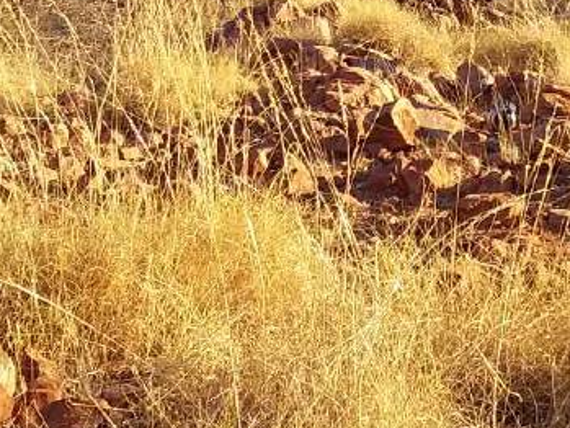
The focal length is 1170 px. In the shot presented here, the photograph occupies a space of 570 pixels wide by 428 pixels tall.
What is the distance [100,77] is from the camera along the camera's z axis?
587 centimetres

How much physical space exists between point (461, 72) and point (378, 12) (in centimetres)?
177

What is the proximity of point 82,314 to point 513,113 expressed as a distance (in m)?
2.51

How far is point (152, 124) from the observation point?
15.5ft

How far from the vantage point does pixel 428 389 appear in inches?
106

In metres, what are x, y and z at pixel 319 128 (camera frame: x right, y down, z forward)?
(0.14, -0.34, 4.71)

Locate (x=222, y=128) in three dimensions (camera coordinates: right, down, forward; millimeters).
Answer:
(-261, -376, 5165)

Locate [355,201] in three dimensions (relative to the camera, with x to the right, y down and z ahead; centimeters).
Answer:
(25, -4, 419)

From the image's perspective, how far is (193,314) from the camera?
313cm

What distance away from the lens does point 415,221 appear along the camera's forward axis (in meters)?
3.86

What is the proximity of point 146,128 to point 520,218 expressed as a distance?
1.88 m

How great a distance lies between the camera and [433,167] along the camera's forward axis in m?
4.32

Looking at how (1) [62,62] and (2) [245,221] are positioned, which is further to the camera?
(1) [62,62]

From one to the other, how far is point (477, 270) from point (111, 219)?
3.40 ft

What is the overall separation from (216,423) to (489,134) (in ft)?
8.89

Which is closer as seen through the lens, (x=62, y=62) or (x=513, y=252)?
(x=513, y=252)

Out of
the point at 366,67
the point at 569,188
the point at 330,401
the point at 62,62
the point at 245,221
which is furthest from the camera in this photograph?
the point at 62,62

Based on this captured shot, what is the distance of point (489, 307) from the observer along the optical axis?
3029 mm

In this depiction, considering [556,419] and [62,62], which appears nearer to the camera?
[556,419]

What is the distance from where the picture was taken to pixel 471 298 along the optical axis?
3.20 meters

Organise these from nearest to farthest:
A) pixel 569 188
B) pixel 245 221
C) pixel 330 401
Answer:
pixel 330 401 < pixel 245 221 < pixel 569 188

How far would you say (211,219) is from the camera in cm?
339

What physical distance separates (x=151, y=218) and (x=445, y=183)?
1.28 metres
